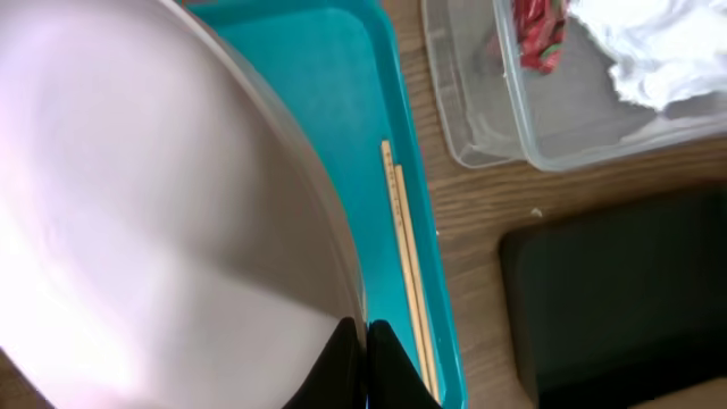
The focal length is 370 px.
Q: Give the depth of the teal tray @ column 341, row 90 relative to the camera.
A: 301 mm
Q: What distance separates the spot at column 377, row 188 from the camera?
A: 315 mm
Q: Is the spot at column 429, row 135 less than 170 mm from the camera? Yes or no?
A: no
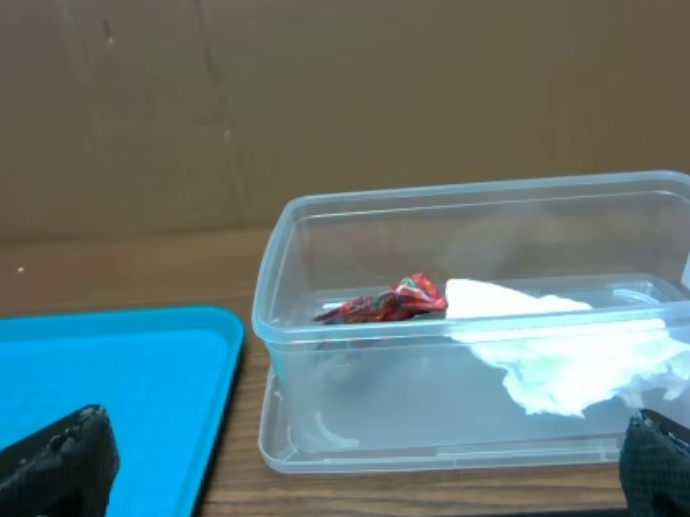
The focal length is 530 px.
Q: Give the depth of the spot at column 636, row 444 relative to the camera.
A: 89 mm
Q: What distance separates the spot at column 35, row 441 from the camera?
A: 79 mm
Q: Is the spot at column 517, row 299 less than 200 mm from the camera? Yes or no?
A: no
